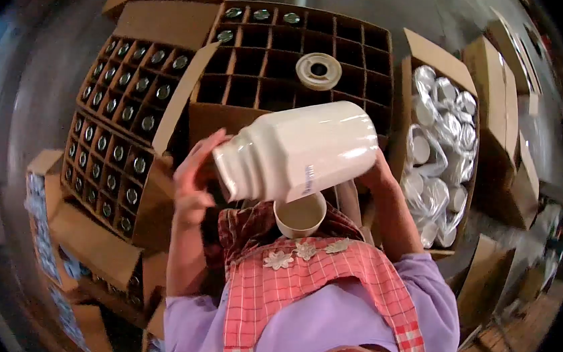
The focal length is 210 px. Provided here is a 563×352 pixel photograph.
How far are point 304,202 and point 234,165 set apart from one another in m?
0.212

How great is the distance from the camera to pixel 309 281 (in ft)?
0.813

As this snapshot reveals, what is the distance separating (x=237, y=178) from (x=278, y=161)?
0.055 m

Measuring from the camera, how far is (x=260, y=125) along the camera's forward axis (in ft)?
0.843

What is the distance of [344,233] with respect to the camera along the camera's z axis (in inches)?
16.24

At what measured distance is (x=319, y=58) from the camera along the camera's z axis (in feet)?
1.892

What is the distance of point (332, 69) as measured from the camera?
564mm

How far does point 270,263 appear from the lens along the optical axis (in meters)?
0.269

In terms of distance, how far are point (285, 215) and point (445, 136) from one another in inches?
24.26

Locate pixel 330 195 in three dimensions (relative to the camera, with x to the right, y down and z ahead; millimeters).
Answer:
(99, 39, 413)

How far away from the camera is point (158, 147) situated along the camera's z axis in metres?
0.505

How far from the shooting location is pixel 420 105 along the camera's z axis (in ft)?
1.867

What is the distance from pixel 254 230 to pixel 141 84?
2.146ft

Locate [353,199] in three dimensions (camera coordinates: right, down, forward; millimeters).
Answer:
(159, 52, 437)

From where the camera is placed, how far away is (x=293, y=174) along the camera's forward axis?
0.816ft

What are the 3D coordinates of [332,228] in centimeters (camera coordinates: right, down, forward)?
(10.5, 10.6, 40.8)
